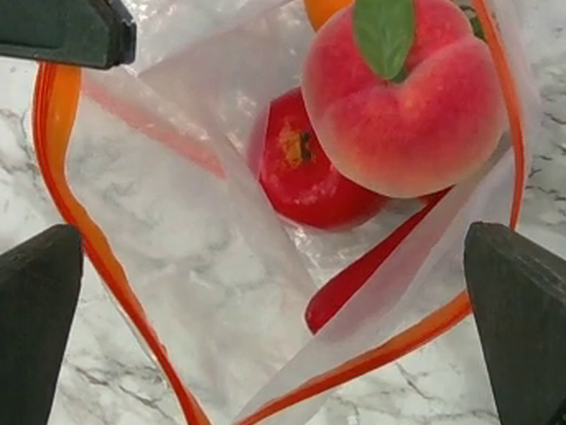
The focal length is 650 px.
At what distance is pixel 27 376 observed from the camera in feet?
0.40

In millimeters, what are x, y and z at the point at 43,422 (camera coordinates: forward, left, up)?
(130, 46, -40)

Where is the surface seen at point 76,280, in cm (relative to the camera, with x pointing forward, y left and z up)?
(14.7, 4.6, -1.5)

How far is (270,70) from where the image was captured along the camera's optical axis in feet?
1.29

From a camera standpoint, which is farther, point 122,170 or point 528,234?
point 122,170

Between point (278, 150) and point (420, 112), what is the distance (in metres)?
0.10

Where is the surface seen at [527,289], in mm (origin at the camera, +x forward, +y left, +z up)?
(111, -42, -13)

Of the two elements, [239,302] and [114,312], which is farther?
[114,312]

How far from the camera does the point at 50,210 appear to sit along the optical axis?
0.48 m

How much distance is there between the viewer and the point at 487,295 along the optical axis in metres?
0.13

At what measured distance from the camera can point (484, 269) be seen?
0.14m

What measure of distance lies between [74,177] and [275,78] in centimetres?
17.4

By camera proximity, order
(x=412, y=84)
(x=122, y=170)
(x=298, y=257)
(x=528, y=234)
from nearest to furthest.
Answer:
(x=412, y=84), (x=528, y=234), (x=298, y=257), (x=122, y=170)

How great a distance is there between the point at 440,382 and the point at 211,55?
24.0cm

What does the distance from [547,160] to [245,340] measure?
21.1cm

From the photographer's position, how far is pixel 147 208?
17.45 inches

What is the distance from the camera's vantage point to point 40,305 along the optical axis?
4.98 inches

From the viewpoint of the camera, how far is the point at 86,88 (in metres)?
0.46

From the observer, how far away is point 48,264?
5.10 inches

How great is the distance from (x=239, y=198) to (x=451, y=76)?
0.664ft

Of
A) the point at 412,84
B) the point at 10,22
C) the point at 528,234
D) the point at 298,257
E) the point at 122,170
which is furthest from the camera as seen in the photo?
the point at 122,170

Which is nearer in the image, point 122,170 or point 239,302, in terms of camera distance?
point 239,302

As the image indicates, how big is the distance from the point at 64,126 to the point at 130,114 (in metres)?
0.26
